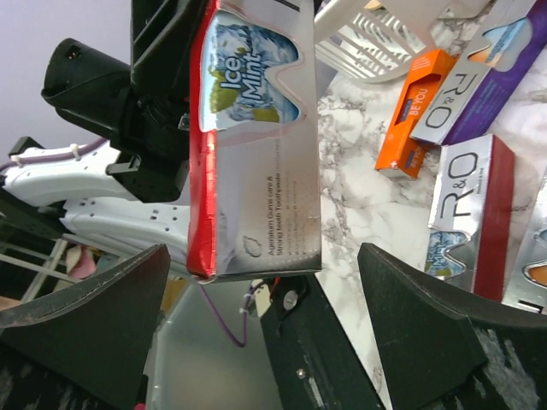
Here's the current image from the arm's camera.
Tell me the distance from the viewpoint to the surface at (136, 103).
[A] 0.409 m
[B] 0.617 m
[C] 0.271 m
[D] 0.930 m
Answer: C
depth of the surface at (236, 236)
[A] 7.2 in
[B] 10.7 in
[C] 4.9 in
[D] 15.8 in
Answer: C
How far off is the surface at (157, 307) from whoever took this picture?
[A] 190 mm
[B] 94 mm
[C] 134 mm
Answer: C
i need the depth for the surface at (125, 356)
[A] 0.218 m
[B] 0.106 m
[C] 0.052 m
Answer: B
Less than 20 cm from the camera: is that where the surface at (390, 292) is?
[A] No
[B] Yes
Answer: B
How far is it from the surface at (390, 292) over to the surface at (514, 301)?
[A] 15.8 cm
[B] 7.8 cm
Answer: A
